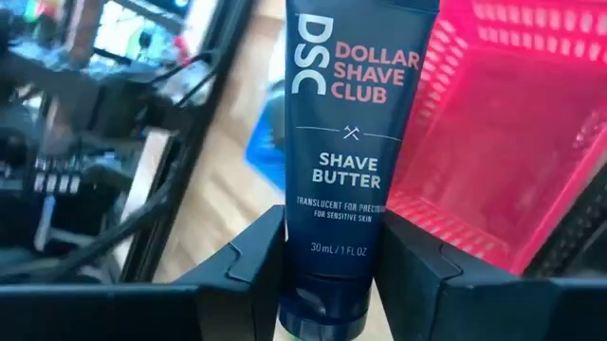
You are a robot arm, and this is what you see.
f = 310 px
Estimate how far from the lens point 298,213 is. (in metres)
0.081 m, roughly.
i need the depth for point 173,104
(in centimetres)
41.9 cm, roughly.
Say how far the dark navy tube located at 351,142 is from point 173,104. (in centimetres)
About 40.0 cm, straight-line.
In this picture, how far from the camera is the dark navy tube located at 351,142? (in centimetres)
It's 7.5 cm away.
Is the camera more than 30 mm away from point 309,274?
yes
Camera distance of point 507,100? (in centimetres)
The camera is 21.8 cm from point 507,100.
